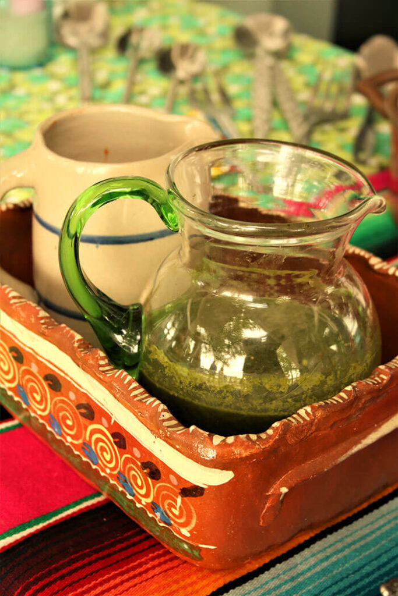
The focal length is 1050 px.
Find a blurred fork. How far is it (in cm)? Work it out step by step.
Pixel: (326, 103)
Endpoints: (299, 142), (351, 75)
Size in the image = sqrt((351 - 299)^2 + (142 - 75)^2) = 85 px
True size: about 10.9 cm
Distance = focal length * true size / size in the image = 1050 * 10.9 / 85 = 134.6 cm
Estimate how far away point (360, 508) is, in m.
0.681
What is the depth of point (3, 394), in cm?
74.3
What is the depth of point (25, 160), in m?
0.718
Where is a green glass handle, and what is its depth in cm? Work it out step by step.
Pixel: (89, 296)
Endpoints: (112, 178), (114, 364)
Size in the image = sqrt((114 - 112)^2 + (364 - 178)^2) = 186 px
True size: about 11.5 cm
Distance = focal length * true size / size in the image = 1050 * 11.5 / 186 = 64.9 cm
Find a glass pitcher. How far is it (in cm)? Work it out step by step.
Pixel: (240, 284)
Endpoints: (171, 411), (319, 151)
Size in the image = sqrt((319 - 171)^2 + (411 - 151)^2) = 299 px
True size: about 18.1 cm
Distance = focal length * true size / size in the image = 1050 * 18.1 / 299 = 63.6 cm
